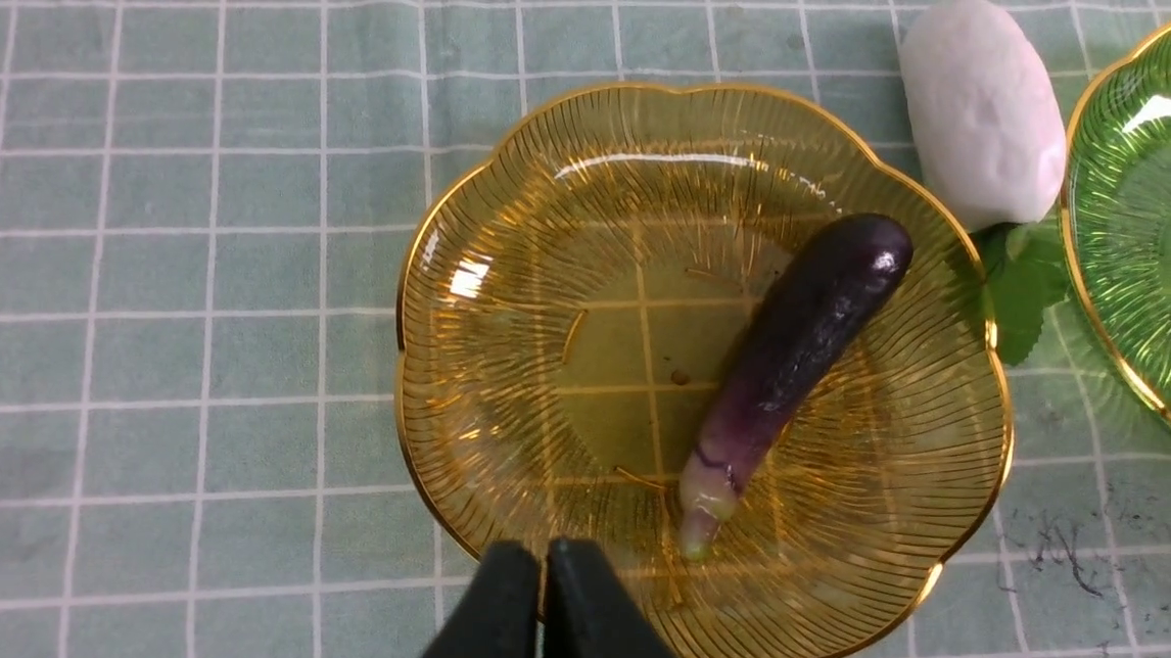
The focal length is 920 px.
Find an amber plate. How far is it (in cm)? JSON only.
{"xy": [600, 251], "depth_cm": 42.0}
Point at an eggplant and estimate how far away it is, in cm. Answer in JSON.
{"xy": [836, 284], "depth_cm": 37.8}
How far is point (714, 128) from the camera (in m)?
0.407
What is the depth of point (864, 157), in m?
0.401
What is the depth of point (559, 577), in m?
0.103
